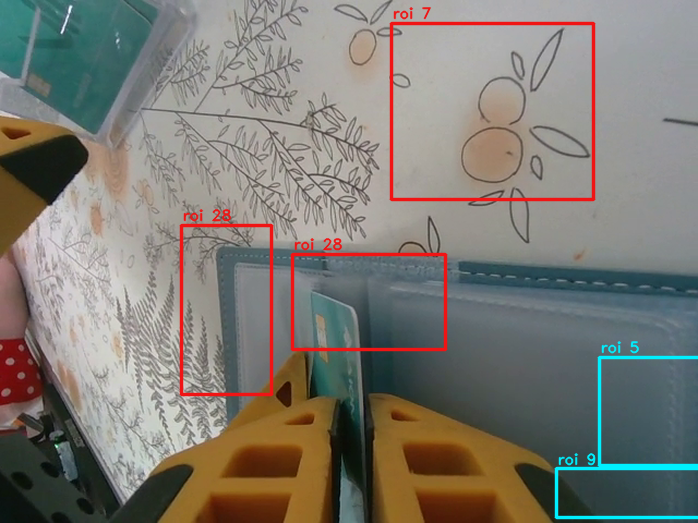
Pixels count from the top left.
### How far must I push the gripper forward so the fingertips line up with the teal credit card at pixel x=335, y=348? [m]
0.012 m

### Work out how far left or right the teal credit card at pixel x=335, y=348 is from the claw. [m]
left: 0.004 m

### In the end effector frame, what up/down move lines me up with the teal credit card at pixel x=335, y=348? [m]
up: 0.009 m

